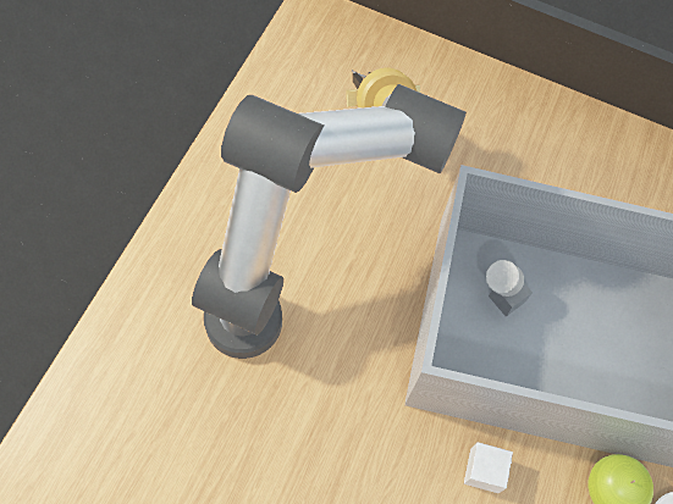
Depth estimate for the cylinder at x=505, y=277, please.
The depth is 1109 millimetres.
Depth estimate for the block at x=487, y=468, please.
The depth is 1039 millimetres.
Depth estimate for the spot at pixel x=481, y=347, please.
The depth is 1154 millimetres.
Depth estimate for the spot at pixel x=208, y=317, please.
The depth is 1121 millimetres.
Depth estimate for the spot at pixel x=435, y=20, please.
The depth is 1357 millimetres.
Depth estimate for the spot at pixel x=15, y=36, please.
The depth is 2191 millimetres.
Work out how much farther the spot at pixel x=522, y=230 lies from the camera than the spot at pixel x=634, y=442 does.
It's 159 millimetres deeper.
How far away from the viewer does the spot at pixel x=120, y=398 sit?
It's roughly 1106 millimetres from the lens.
